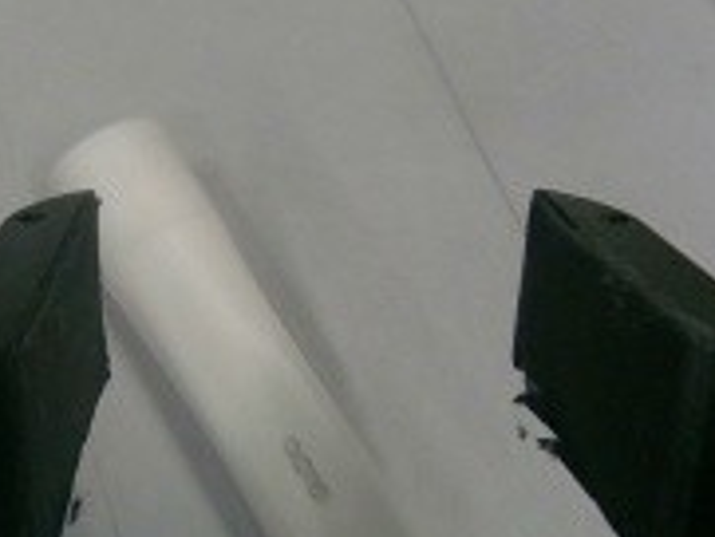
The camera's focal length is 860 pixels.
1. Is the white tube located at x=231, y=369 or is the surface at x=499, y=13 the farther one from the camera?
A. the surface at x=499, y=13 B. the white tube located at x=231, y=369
A. the surface at x=499, y=13
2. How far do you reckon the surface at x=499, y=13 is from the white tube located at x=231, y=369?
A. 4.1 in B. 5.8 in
A. 4.1 in
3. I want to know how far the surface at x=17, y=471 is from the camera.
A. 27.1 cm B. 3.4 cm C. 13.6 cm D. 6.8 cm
D. 6.8 cm
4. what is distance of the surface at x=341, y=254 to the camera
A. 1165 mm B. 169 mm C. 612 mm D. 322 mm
B. 169 mm
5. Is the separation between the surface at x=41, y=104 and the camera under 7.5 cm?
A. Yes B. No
B. No
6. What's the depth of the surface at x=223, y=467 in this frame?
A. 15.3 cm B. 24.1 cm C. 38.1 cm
A. 15.3 cm
